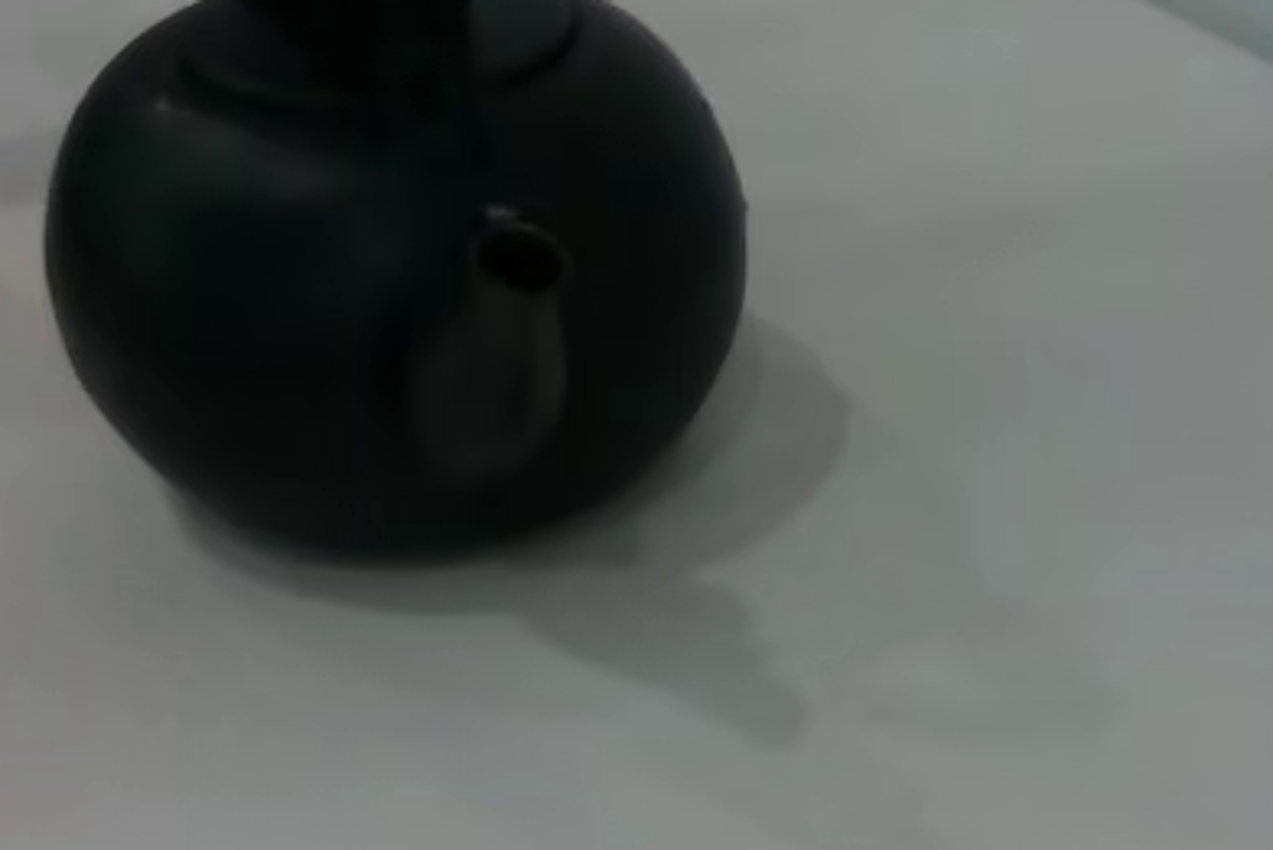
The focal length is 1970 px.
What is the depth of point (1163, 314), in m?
0.44
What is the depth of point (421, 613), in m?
0.36
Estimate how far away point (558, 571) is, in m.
0.37
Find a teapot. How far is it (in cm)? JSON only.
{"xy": [389, 249], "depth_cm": 31.9}
